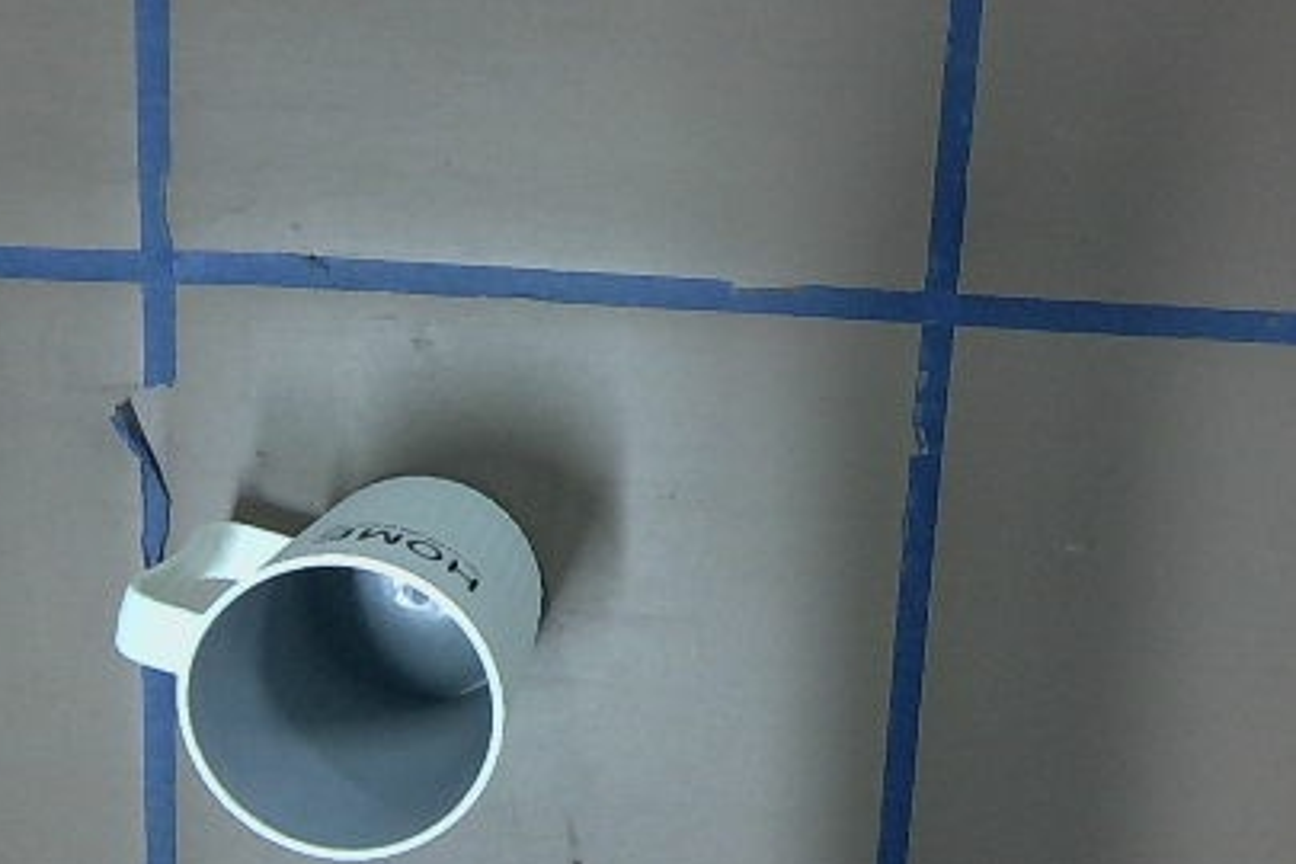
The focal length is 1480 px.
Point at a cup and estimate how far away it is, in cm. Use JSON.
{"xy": [344, 657], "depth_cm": 46.8}
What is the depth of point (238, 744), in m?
0.40
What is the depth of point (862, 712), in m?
0.48
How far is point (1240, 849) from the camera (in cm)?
48.4
